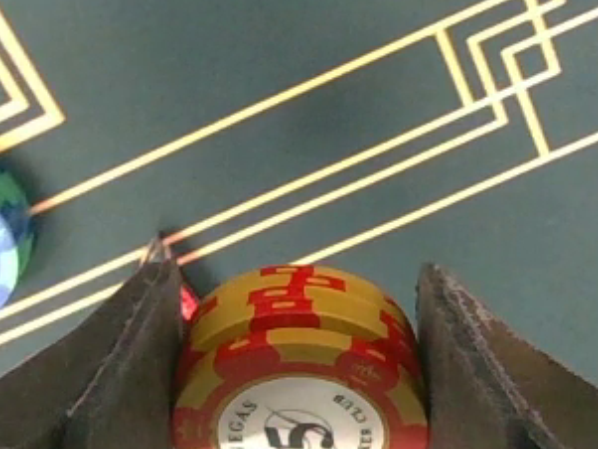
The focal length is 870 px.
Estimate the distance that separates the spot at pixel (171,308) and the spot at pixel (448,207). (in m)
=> 0.094 m
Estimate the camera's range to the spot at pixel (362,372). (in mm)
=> 130 mm
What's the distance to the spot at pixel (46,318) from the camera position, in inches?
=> 8.4 in
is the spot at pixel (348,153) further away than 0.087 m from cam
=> Yes
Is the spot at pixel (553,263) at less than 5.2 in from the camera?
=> No
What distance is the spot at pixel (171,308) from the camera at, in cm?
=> 12.8 cm
